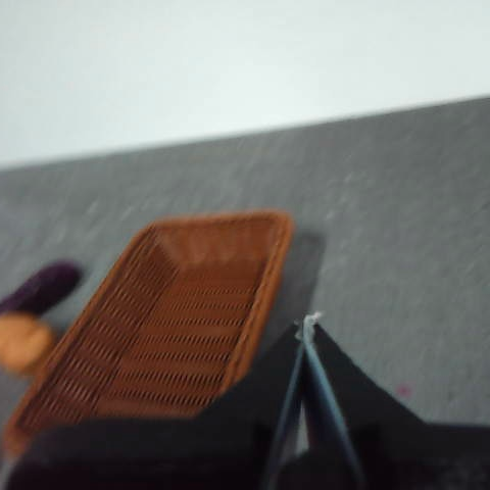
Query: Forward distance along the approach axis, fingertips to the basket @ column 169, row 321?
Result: It's 12.4in.
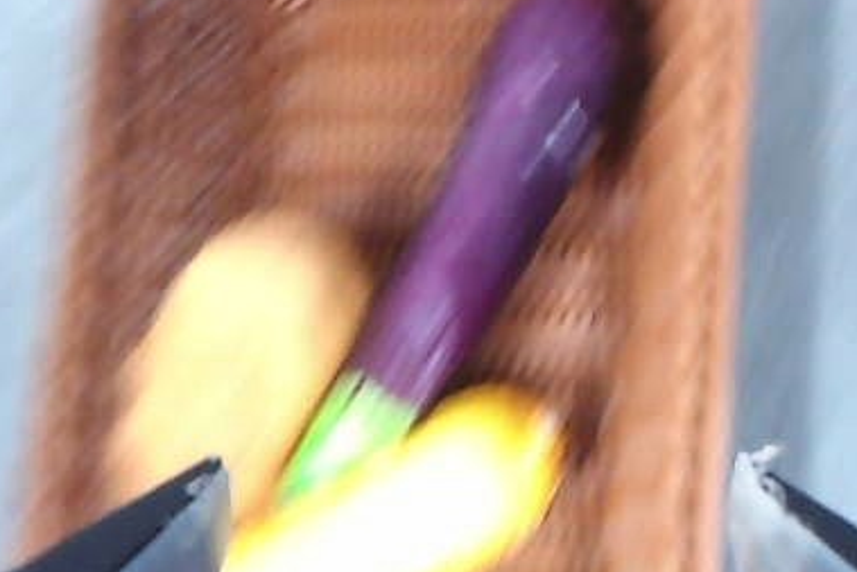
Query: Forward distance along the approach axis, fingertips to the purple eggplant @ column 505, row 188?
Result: It's 5.8in.
